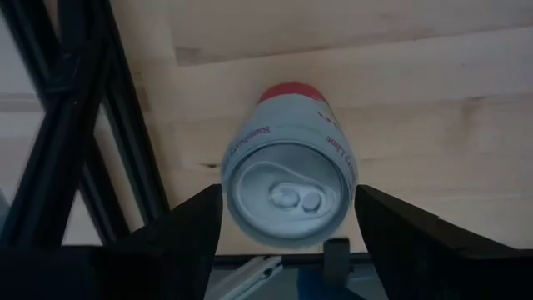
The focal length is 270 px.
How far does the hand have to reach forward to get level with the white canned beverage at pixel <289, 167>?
I'd say 0.005 m.
